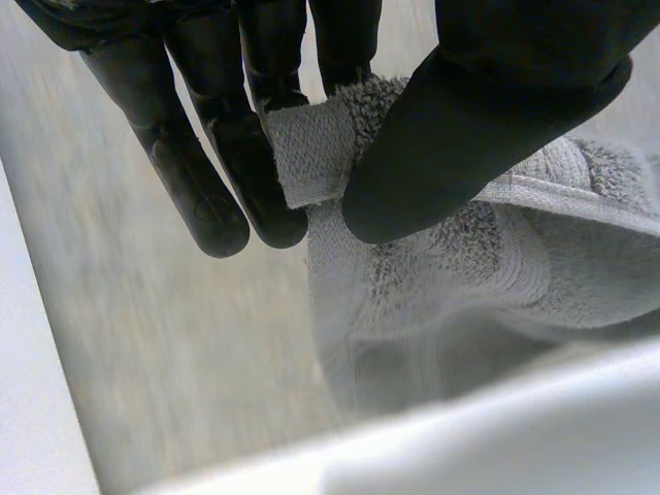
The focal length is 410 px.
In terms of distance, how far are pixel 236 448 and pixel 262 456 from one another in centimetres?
4.1

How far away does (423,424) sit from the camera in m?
0.52

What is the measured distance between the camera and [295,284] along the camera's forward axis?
0.55m

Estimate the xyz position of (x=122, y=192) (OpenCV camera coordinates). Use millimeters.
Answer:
(-270, -76, 521)

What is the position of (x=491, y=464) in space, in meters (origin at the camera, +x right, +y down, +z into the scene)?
(0.166, 0.222, 0.416)

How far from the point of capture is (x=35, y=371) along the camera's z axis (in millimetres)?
460

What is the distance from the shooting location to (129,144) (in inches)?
20.41

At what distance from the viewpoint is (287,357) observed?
1.821 feet

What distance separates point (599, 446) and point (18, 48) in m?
0.80

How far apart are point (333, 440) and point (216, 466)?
0.16 meters

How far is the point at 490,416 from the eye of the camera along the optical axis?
1.654 feet

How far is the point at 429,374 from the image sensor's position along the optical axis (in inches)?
22.59

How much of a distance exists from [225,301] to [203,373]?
103 millimetres

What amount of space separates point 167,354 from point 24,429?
0.538 feet

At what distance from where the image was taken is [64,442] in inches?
18.80

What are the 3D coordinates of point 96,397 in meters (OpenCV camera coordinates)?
(-0.311, 0.195, 0.532)

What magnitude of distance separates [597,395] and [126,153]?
66.5cm

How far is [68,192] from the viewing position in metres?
0.51
